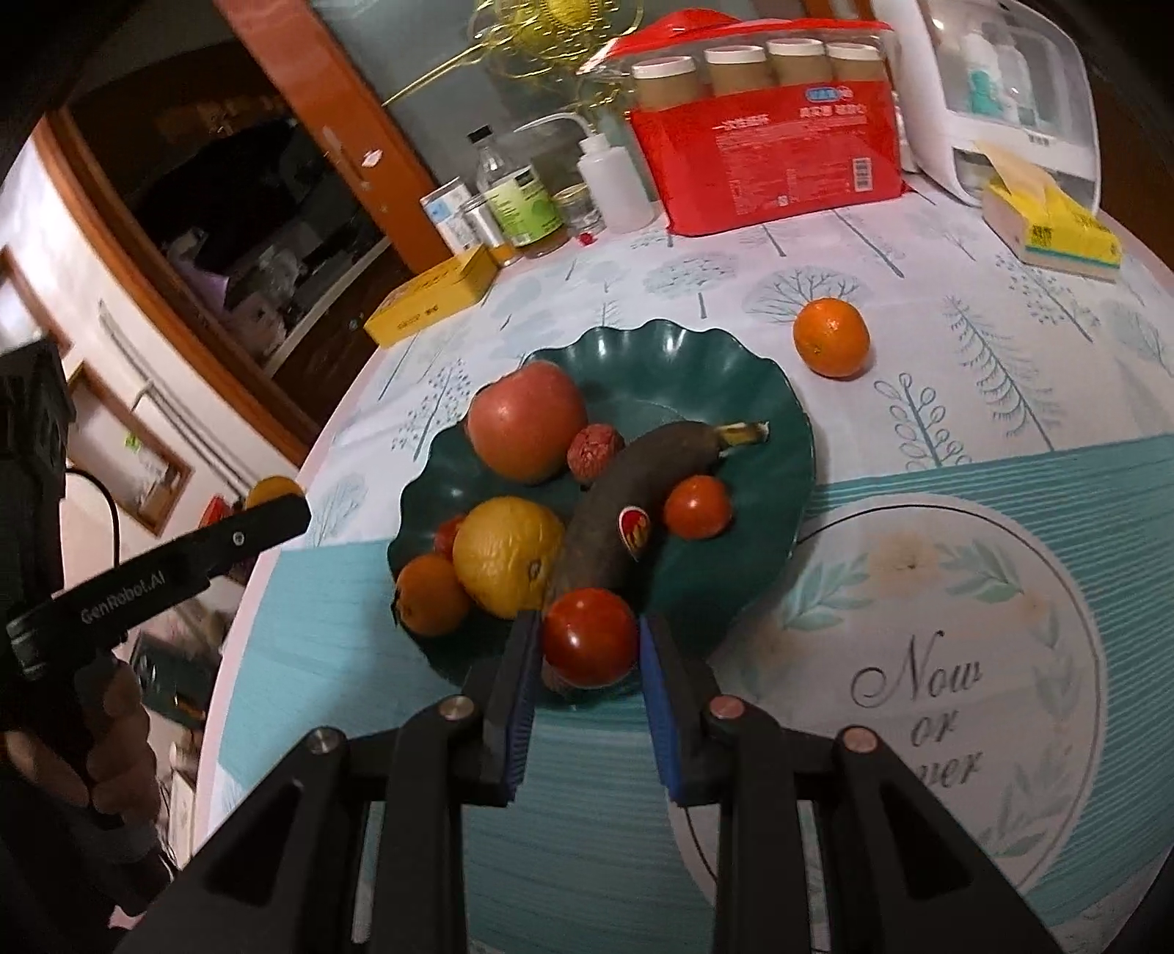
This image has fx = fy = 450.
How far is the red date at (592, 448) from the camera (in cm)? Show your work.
Physical size ≈ 3.1 cm
Opposite edges: (571, 473), (613, 426)
Size in pixels = √((613 - 571)² + (473 - 426)²) = 63 px
Depth = focal length · physical size / size in pixels = 450 · 3.1 / 63 = 22.1 cm
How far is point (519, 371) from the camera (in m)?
0.239
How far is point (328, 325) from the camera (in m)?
1.248
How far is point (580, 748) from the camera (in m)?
0.172
